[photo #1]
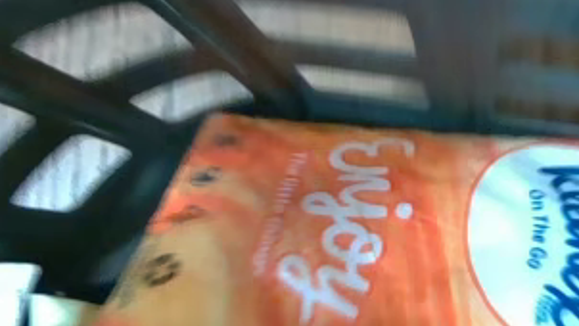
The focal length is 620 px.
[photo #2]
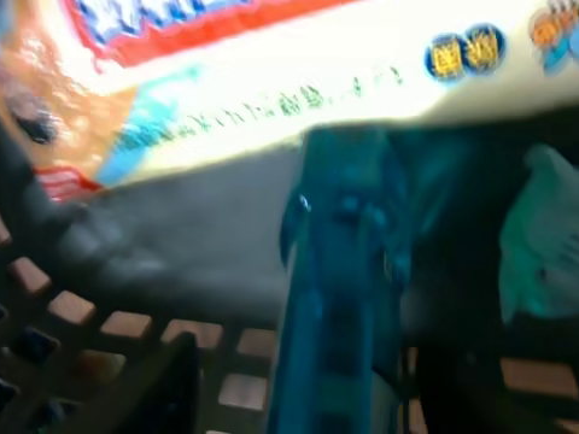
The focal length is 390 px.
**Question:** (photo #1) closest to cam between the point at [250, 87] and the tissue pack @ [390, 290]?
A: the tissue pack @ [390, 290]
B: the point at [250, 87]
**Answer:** A

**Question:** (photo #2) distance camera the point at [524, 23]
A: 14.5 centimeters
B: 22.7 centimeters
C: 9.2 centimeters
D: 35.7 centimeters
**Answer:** C

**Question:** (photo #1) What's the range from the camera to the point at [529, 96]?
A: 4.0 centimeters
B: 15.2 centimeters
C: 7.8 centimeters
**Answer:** C

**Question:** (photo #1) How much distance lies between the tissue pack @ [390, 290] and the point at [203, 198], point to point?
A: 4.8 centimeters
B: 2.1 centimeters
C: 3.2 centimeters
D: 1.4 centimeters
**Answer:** C

